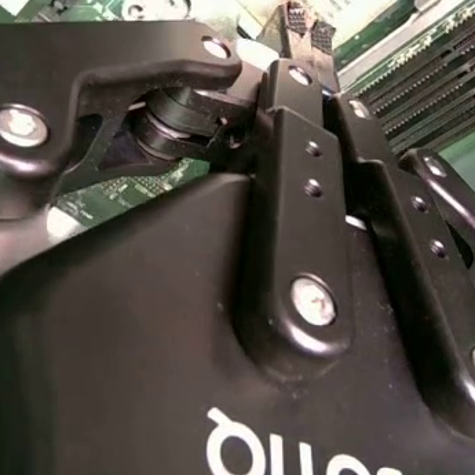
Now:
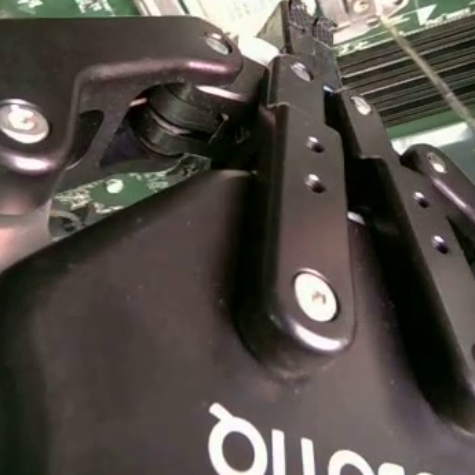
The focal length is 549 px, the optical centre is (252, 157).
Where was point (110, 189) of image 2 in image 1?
hidden
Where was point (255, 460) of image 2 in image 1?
on the gripper
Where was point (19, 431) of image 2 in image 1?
on the gripper
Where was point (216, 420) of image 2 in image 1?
on the gripper
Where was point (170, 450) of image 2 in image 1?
on the gripper
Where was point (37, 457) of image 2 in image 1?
on the gripper
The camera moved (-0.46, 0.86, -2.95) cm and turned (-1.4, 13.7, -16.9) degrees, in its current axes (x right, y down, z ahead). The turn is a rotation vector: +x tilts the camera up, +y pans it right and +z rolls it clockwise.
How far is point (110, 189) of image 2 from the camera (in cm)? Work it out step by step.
Same point in image 1: hidden, so can't triangulate
Estimated depth ≈ 26.5 cm
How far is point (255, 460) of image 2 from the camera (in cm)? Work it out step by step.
Same point in image 1: it moves with the camera, so can't triangulate
Estimated depth ≈ 5.7 cm
